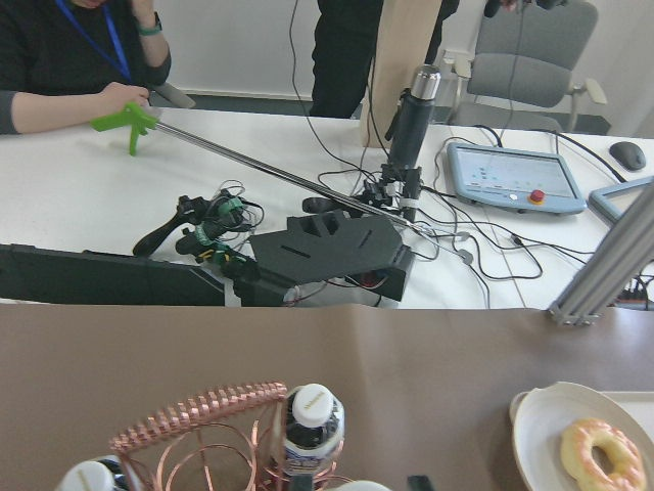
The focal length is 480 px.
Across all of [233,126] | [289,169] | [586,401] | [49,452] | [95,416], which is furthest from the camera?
[233,126]

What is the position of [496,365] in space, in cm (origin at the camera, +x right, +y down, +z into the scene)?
(21.9, 15.3, 61.8)

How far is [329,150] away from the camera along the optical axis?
3.278 feet

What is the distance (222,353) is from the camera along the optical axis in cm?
59.4

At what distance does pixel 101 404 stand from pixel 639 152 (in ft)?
3.873

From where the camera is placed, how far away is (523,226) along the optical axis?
854mm

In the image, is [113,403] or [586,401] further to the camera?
[586,401]

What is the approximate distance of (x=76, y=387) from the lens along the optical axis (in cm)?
54.7

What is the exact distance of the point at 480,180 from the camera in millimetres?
964

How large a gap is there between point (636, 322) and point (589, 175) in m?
0.444

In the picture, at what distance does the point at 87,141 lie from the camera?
3.067 ft

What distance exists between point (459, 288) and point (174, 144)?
0.621 m

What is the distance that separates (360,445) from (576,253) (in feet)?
1.742

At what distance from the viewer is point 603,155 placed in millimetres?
1079

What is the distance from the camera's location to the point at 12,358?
1.844ft

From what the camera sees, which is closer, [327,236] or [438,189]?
[327,236]

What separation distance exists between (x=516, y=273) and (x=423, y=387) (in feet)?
0.942

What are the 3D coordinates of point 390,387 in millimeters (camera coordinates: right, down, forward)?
(75, 166, 567)

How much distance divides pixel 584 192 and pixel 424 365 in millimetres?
628

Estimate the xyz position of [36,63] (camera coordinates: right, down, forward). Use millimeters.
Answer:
(-591, -373, 959)

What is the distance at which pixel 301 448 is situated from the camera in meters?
0.384

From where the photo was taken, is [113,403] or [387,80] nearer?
[113,403]

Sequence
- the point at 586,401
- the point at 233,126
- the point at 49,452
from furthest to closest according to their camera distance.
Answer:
the point at 233,126 → the point at 586,401 → the point at 49,452
